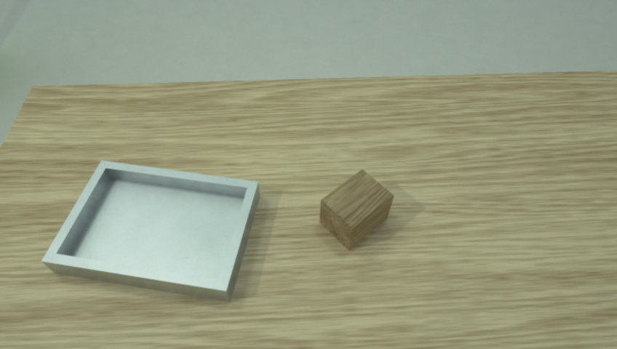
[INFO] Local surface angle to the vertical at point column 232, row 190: 1 degree
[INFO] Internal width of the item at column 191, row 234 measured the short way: 86 mm
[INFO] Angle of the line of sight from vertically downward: 38 degrees
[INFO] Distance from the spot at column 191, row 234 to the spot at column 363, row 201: 146 mm
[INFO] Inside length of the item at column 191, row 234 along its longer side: 131 mm
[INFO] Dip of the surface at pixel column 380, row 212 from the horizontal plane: 90 degrees
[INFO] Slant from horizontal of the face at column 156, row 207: 0 degrees
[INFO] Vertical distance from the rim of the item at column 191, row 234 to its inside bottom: 14 mm
